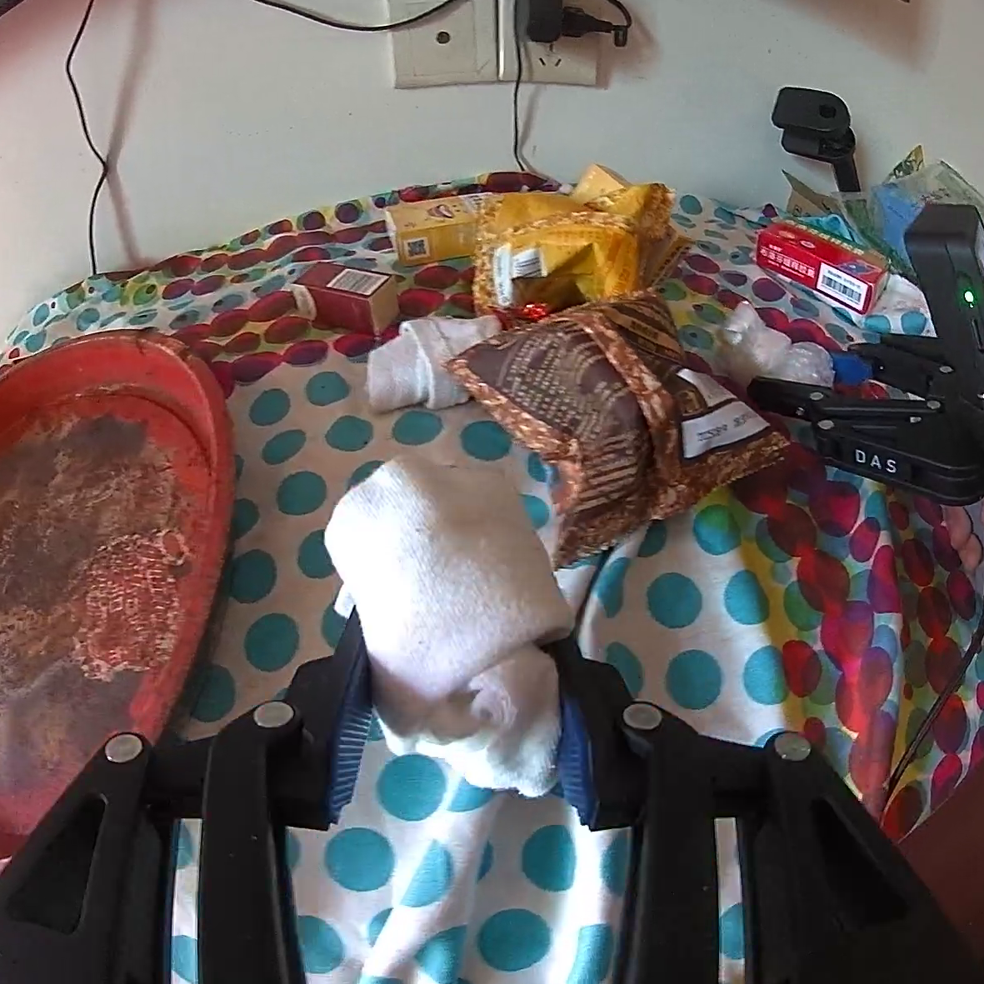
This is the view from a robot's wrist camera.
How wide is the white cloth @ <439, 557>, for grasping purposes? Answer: around 4 centimeters
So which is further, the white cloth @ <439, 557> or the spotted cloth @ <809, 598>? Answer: the spotted cloth
